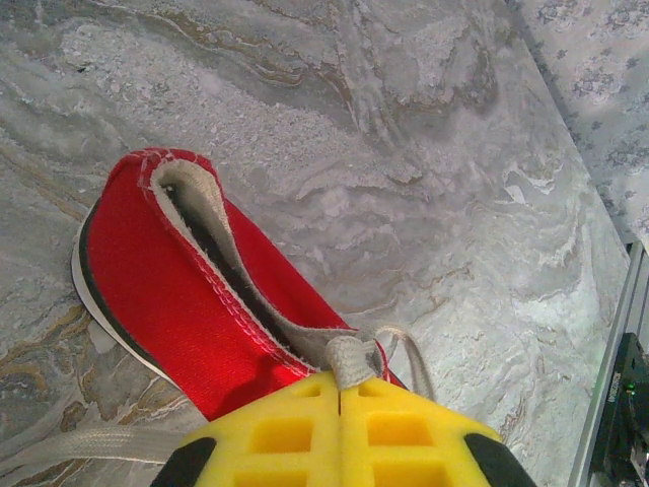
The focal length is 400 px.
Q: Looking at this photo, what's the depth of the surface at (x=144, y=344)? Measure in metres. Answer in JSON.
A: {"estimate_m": 0.126}
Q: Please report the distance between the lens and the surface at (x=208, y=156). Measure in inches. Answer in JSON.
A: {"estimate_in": 7.6}
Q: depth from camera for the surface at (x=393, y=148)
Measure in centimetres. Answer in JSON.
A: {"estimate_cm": 28.6}
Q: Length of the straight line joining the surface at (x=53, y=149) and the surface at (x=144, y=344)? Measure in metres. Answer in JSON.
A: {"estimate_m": 0.088}
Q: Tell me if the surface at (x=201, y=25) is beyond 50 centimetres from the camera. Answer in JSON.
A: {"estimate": false}
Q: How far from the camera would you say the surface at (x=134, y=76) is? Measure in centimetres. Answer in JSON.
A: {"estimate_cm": 18.1}
